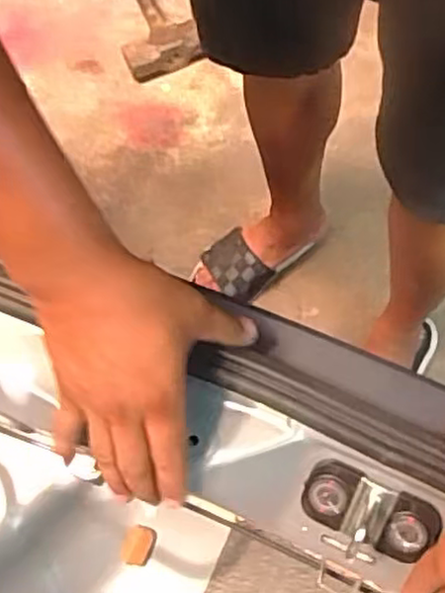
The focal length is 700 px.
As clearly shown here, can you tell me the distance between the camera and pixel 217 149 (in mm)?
1357

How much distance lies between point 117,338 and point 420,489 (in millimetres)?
222

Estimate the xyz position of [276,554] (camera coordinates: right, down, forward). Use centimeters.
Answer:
(5.0, 24.1, 62.2)

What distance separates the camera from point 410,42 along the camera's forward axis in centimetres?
62.1

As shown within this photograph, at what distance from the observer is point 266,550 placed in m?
0.62

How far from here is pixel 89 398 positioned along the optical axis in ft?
1.52

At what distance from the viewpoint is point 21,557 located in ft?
2.11

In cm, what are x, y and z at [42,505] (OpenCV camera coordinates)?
(-16.5, 19.4, 63.8)

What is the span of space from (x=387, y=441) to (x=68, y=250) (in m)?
0.24

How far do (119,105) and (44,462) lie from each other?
0.91 meters

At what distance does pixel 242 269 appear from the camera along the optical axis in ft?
3.87

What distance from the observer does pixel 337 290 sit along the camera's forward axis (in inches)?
48.07

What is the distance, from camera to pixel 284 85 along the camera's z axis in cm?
89.5

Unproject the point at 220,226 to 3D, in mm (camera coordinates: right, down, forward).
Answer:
(-1, -118, 1281)

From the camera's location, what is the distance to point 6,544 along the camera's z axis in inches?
25.08

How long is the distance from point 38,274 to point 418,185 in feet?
1.35
